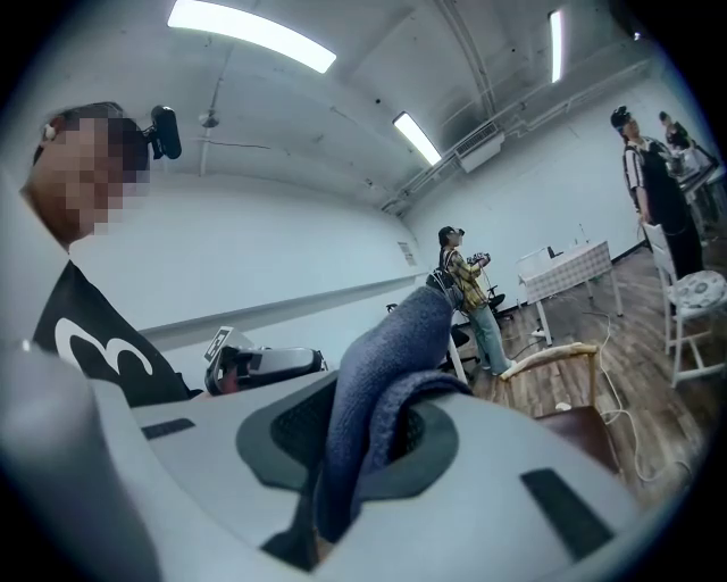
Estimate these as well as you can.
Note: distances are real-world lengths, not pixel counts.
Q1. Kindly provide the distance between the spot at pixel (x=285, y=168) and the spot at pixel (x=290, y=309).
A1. approximately 5.8 feet

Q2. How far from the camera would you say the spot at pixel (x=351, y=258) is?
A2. approximately 7.2 feet

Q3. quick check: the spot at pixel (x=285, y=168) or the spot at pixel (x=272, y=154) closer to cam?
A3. the spot at pixel (x=272, y=154)

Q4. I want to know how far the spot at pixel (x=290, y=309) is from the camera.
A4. approximately 5.2 feet

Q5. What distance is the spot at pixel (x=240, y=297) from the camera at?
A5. approximately 4.0 feet

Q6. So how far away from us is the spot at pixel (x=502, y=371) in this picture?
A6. approximately 4.2 feet

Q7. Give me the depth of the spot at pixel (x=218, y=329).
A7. approximately 3.6 feet

